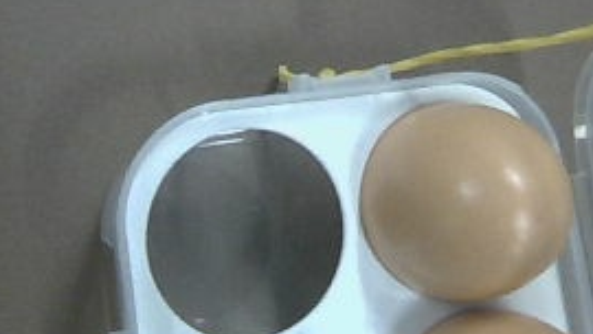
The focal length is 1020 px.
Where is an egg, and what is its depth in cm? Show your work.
Location: (468, 194)
Edge pixels: (361, 203), (572, 203)
Size in the image = 572 - 361 = 211 px
Physical size: about 4.4 cm
Distance = focal length * physical size / size in the image = 1020 * 4.4 / 211 = 21.3 cm
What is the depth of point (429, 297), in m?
0.219
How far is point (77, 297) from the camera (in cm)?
22.1
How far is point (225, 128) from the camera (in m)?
0.208
